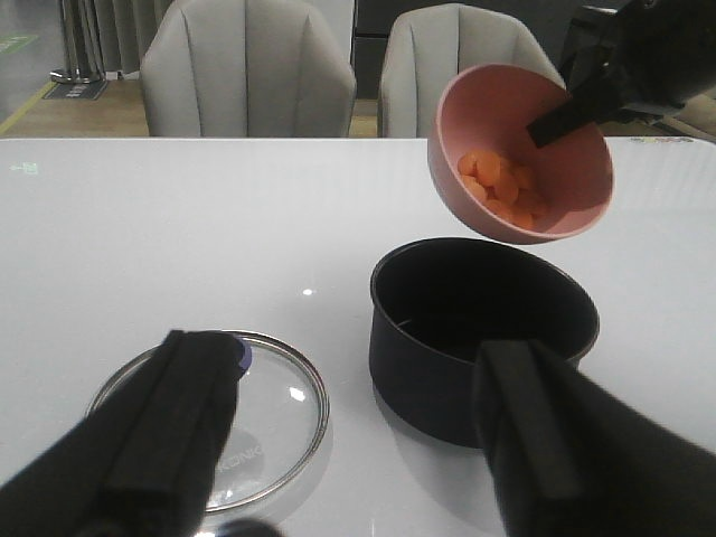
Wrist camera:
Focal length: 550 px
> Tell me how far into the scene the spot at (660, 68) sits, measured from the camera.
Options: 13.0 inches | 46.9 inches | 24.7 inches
13.0 inches
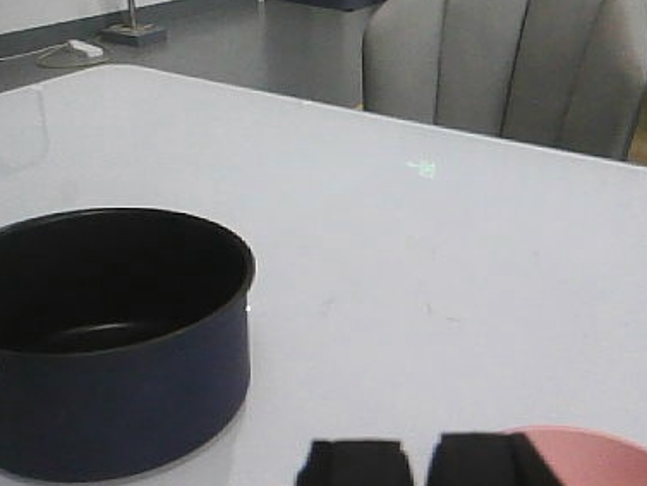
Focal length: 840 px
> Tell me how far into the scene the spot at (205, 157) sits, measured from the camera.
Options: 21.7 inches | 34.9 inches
34.9 inches
